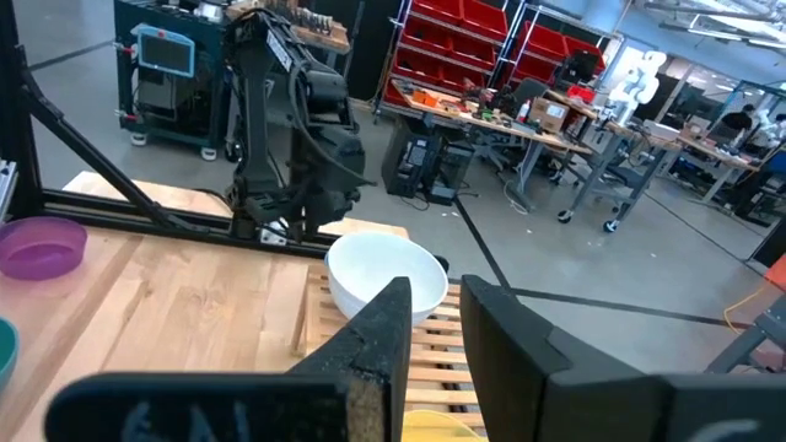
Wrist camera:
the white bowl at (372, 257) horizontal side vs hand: left
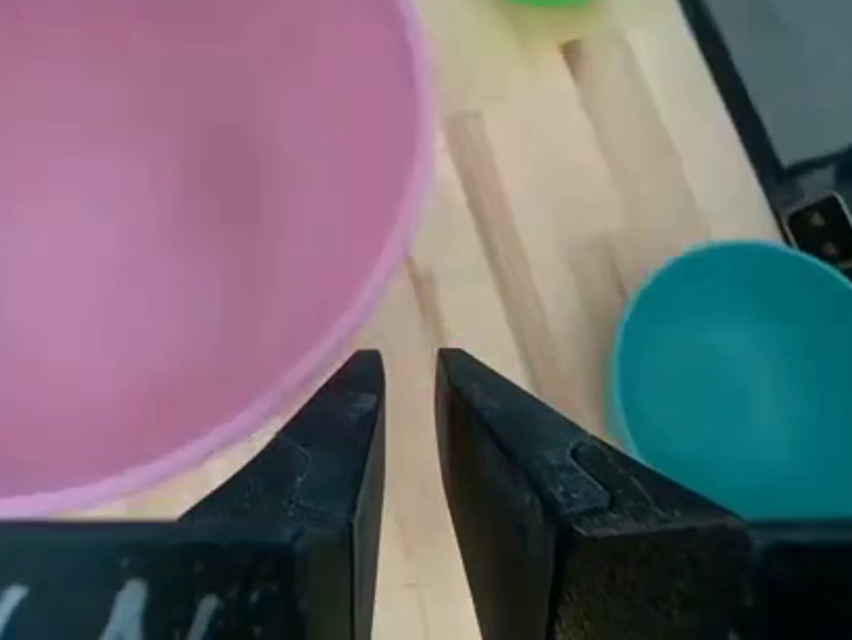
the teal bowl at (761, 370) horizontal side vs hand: right
